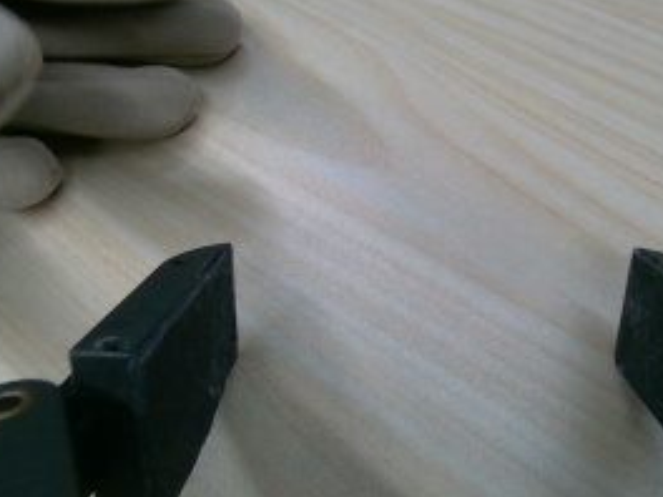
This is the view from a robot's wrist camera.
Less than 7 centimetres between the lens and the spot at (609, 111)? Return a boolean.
false

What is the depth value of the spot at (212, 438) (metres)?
0.102

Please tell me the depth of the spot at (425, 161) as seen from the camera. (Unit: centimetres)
12.8

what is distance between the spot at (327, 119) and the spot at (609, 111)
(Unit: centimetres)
7.1

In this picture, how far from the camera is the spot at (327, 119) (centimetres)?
13.6

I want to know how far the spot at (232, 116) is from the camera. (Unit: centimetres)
13.8

